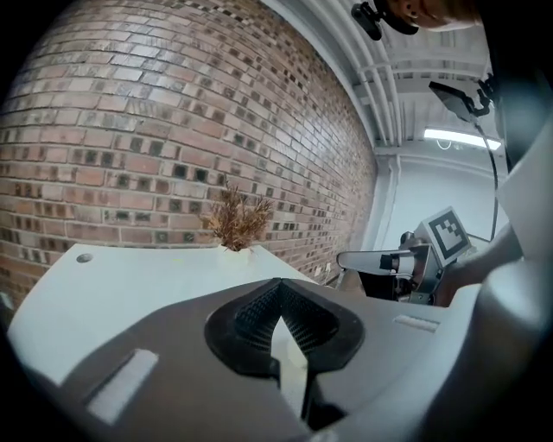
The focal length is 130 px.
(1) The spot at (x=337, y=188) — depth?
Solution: Around 1.162 m.
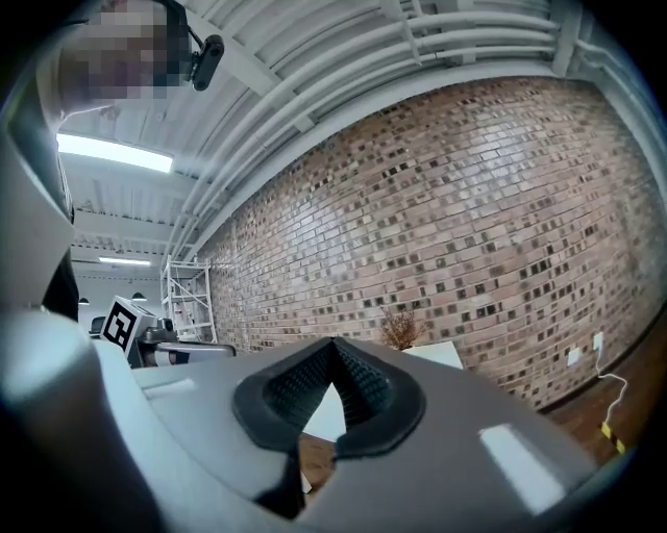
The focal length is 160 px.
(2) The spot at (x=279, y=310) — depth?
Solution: Around 1.227 m.
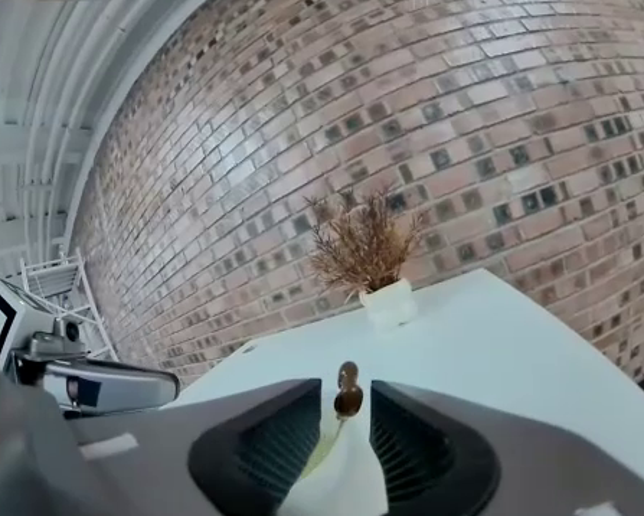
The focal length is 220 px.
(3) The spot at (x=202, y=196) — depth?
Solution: Around 0.761 m.
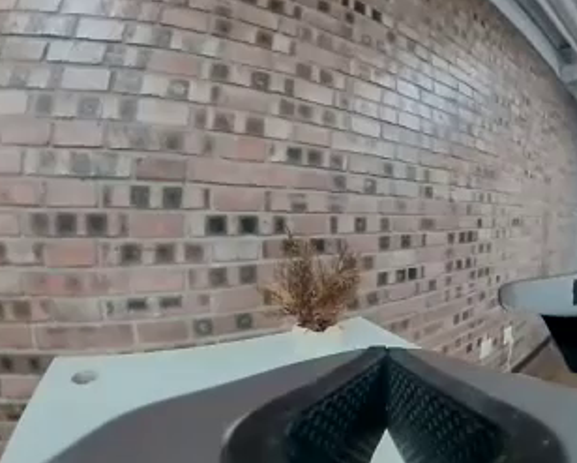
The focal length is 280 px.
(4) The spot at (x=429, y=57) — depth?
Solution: Around 0.886 m.
